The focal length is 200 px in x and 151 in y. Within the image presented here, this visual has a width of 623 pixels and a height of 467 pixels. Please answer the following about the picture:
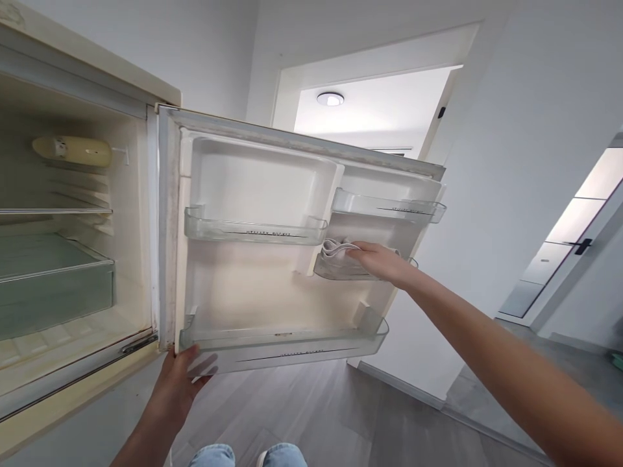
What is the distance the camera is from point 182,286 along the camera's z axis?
286mm

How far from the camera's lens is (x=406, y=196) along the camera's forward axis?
0.434 meters

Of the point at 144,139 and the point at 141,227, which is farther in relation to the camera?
the point at 141,227

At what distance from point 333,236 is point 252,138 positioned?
259 mm

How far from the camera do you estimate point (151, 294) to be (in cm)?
38.5

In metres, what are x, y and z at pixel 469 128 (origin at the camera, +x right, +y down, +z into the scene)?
(0.541, -0.482, 0.766)

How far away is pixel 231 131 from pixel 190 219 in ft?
0.579

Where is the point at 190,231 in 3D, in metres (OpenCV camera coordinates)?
(-0.155, -0.003, 0.241)

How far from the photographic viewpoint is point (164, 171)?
26.3 cm

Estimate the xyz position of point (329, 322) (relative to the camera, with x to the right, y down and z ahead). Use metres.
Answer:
(0.043, 0.295, 0.508)

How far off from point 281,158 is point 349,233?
0.221 metres

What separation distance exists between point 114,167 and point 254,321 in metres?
0.485

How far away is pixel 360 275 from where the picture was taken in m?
0.337

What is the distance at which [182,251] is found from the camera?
10.59 inches

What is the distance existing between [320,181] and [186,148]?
0.210 meters

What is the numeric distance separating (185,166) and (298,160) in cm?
17.3

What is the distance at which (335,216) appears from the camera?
399 mm

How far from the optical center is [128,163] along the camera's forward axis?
0.300 metres

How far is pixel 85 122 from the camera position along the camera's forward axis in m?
0.316
